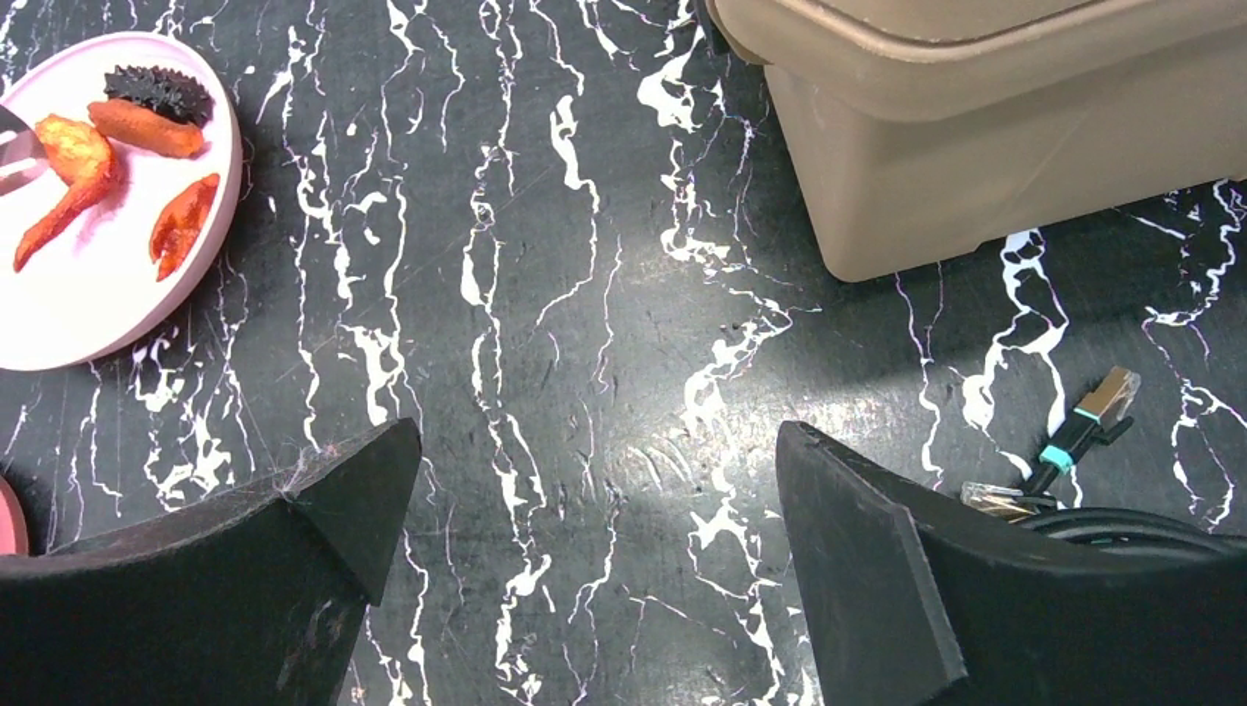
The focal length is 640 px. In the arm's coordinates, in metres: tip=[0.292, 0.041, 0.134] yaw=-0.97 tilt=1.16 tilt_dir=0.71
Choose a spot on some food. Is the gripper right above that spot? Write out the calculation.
Food: at (180, 224)
Spot straight below the gripper: (676, 479)
Error right in the image ~ -0.254 m
Error up in the image ~ 0.139 m
Image right, in the arm's axes = (cos(yaw), sin(yaw)) = (cos(-0.97), sin(-0.97)) = (0.565, -0.825)
Image up, in the arm's axes = (-sin(yaw), cos(yaw)) = (0.825, 0.565)
Move = error right * image right + error up * image up = -0.254 * (0.565, -0.825) + 0.139 * (0.825, 0.565) = (-0.029, 0.288) m
Target = tip + move = (0.292, 0.041) + (-0.029, 0.288) = (0.263, 0.329) m
Distance to move = sqrt((-0.029)**2 + 0.288**2) = 0.289 m
Lined up (within 0.02 m)? 0.289 >= 0.02, so no
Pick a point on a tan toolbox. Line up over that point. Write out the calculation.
Tan toolbox: at (1093, 128)
Spot straight below the gripper: (676, 479)
Error right in the image ~ 0.129 m
Error up in the image ~ 0.079 m
Image right, in the arm's axes = (cos(yaw), sin(yaw)) = (cos(-0.97), sin(-0.97)) = (0.565, -0.825)
Image up, in the arm's axes = (-sin(yaw), cos(yaw)) = (0.825, 0.565)
Move = error right * image right + error up * image up = 0.129 * (0.565, -0.825) + 0.079 * (0.825, 0.565) = (0.138, -0.062) m
Target = tip + move = (0.292, 0.041) + (0.138, -0.062) = (0.430, -0.021) m
Distance to move = sqrt(0.138**2 + (-0.062)**2) = 0.151 m
Lined up already (within 0.02 m)? 0.151 >= 0.02, so no
